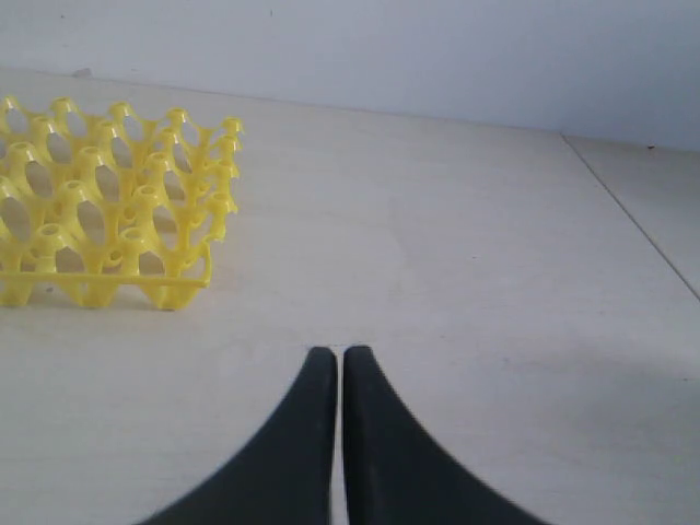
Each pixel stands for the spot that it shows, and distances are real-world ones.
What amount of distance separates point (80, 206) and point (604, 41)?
1.965 ft

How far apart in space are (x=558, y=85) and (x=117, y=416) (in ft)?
2.02

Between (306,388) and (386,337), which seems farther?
(386,337)

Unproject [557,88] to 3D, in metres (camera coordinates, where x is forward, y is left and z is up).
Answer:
(0.679, -0.261, 0.191)

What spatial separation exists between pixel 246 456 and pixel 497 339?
33.8 cm

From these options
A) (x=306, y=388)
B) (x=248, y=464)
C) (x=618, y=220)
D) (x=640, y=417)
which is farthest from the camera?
(x=618, y=220)

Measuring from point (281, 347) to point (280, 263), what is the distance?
8.5cm

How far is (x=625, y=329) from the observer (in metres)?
0.42

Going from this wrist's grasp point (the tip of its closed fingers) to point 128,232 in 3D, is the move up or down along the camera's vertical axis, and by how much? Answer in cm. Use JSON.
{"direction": "up", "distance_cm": 3.7}

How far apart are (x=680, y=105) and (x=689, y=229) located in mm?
227

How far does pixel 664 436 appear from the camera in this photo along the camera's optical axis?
34.5 centimetres

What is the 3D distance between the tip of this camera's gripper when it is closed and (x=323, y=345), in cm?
23.8

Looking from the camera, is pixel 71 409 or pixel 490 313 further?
pixel 490 313

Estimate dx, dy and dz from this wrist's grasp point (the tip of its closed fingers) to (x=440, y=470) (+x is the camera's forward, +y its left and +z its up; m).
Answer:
(-0.049, -0.013, 0.002)

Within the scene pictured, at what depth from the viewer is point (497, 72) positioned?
26.02 inches

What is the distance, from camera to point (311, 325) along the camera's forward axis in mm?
367

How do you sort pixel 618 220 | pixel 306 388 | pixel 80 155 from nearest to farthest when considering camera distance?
pixel 306 388
pixel 80 155
pixel 618 220

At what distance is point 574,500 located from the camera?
0.981 ft

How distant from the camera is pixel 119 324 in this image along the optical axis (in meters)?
0.34

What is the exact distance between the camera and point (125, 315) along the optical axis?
34.8cm

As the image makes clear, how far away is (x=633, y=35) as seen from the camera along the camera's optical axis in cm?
64.7

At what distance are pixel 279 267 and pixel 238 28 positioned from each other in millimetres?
333

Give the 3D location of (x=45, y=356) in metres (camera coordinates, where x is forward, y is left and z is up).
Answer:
(0.314, 0.175, -0.067)

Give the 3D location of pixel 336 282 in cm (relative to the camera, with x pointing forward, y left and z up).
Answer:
(40.6, 0.9, -3.2)

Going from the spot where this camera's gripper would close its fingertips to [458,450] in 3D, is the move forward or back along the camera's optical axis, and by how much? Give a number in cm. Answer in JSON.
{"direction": "forward", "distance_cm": 19.0}

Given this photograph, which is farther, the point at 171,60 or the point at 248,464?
the point at 171,60

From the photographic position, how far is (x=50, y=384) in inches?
11.81
